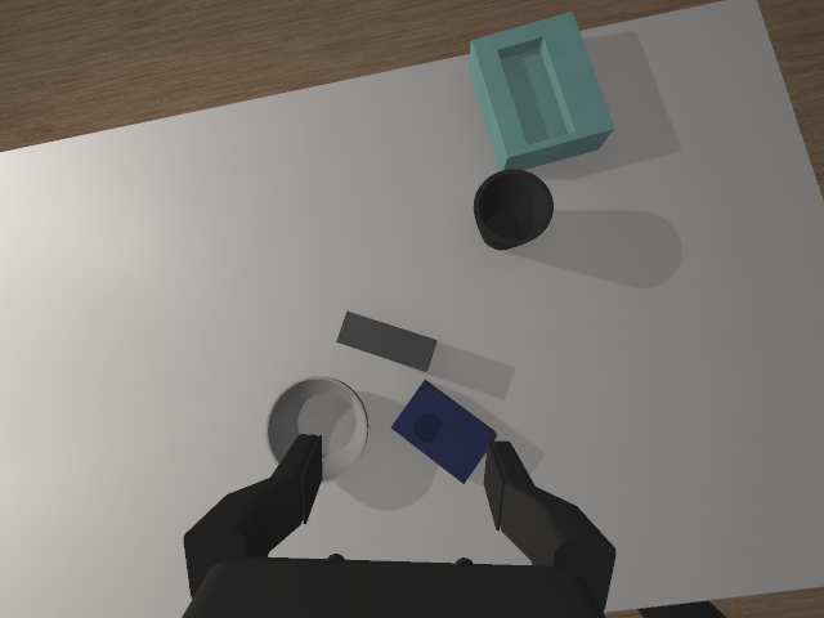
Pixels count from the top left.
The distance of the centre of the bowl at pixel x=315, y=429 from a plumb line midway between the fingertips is 105mm.
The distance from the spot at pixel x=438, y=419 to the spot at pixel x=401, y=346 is 83mm.
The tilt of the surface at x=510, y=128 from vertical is 90°.
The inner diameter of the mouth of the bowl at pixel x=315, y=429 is 94mm.
